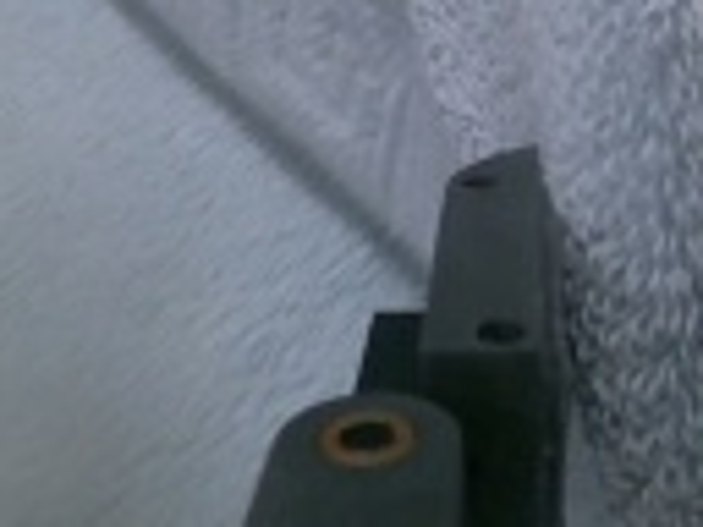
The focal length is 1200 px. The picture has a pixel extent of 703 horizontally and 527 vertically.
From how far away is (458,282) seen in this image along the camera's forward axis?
0.085 meters

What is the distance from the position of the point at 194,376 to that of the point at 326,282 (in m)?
0.025

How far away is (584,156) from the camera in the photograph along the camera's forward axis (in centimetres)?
10.3

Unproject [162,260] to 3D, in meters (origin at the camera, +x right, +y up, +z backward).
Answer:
(-0.031, 0.001, -0.209)

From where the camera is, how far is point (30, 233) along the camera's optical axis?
8.77 inches

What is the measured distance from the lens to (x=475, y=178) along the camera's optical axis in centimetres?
10.7

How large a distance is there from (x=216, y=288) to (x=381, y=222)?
0.097 feet

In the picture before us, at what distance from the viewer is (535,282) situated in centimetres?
8.4

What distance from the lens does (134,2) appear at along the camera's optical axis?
24.8cm

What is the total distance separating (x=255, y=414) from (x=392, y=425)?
11.6 centimetres

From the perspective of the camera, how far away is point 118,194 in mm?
221

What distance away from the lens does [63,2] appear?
257 mm

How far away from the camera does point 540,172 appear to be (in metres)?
0.109

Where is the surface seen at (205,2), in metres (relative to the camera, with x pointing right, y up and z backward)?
(-0.026, 0.047, -0.220)

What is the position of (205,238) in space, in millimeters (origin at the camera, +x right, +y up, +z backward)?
(-24, 5, -208)

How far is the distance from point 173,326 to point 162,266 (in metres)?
0.013

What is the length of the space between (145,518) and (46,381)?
0.034 metres
